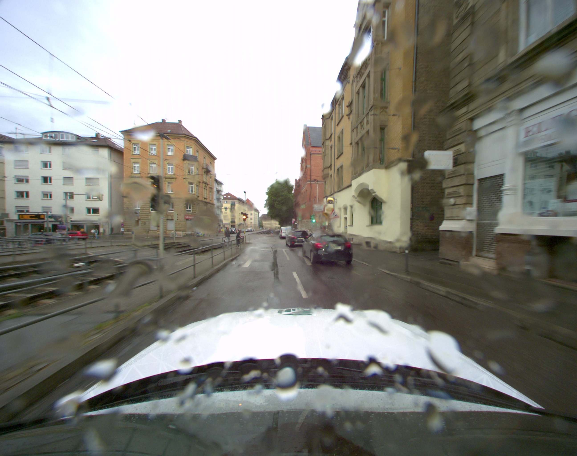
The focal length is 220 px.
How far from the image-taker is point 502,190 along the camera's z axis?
596cm

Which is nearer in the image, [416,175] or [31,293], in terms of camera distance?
[31,293]

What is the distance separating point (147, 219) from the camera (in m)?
41.3

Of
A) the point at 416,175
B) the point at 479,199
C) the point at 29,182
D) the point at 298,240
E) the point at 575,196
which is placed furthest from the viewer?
the point at 29,182

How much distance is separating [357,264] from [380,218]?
19.8 ft

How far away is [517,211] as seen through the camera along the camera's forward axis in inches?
226

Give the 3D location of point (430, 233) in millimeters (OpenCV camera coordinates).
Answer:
(7088, 349, 11075)

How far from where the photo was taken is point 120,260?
10.5 metres

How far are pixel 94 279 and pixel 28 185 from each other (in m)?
54.5

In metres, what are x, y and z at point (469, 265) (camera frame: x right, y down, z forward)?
(5.49, 1.17, 6.70)

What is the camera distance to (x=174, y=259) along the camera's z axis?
1129cm

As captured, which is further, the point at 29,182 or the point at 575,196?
the point at 29,182

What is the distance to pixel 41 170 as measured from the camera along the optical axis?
3983 cm

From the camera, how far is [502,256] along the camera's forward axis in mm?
5868

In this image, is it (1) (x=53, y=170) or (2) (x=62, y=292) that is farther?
(1) (x=53, y=170)

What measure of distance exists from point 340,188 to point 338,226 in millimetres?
3808

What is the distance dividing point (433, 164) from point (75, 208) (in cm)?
5622

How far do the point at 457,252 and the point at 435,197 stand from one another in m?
4.79

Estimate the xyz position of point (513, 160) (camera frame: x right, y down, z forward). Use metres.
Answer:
(5.94, -1.75, 5.81)

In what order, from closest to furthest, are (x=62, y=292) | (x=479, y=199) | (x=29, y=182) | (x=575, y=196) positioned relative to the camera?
(x=575, y=196), (x=62, y=292), (x=479, y=199), (x=29, y=182)

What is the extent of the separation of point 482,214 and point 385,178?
5.78 m

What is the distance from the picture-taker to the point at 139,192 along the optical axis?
4105 cm

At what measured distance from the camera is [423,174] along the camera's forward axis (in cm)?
1099
